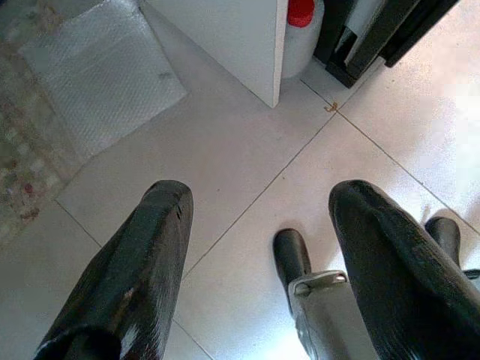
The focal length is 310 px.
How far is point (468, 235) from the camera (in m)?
0.614
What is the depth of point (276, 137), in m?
0.656
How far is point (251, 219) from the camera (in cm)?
65.2
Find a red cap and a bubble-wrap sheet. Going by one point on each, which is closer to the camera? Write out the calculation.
Red cap: at (297, 19), depth ≈ 42.9 cm
Bubble-wrap sheet: at (103, 71), depth ≈ 68.5 cm
Comparison: 42.9 < 68.5
Answer: red cap
